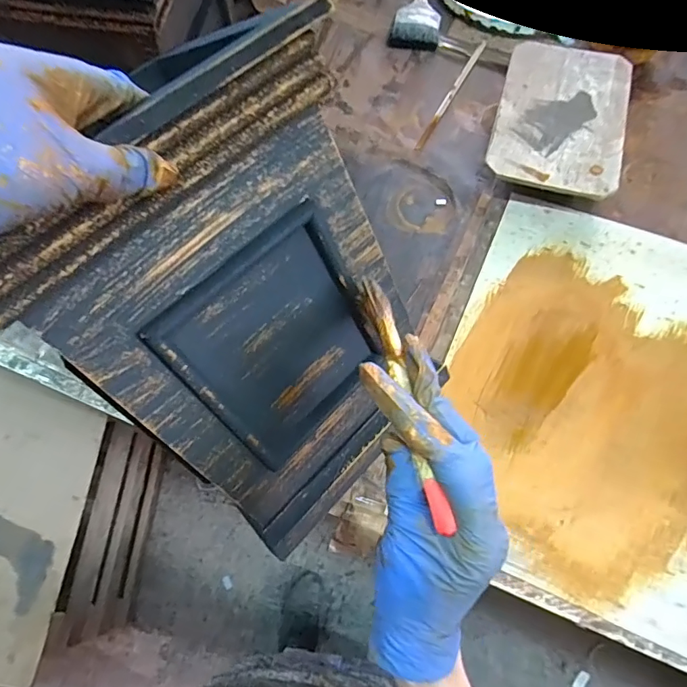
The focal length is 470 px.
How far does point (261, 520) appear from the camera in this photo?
0.346m

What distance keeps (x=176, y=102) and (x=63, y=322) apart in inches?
4.49

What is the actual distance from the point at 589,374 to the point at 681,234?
23.0 cm

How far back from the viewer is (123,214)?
216 mm

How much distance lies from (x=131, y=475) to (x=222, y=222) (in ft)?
3.116

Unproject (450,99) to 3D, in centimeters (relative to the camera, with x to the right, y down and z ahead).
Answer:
(15.6, -35.6, 68.0)

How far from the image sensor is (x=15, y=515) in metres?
0.782

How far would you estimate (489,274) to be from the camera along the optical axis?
572 millimetres

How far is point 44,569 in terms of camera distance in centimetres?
75.0

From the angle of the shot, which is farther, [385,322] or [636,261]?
[636,261]

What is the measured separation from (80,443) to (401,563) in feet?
2.587

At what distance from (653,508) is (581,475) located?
7.2 centimetres

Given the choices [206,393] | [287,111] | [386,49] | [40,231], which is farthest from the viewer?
[386,49]

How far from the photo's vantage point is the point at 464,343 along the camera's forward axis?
54.3 centimetres

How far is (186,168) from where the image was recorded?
0.225 m

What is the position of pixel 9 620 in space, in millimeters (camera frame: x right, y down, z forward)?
(-516, 427, 719)

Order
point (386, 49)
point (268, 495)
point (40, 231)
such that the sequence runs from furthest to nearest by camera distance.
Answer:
point (386, 49)
point (268, 495)
point (40, 231)

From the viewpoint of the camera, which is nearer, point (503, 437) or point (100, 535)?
point (503, 437)

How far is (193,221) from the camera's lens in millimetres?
243

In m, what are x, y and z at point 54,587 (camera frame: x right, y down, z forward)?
(-0.461, 0.390, 0.743)

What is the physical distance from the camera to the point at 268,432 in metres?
0.317

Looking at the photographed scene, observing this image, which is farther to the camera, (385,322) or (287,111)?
(385,322)

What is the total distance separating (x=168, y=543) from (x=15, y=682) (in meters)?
0.455
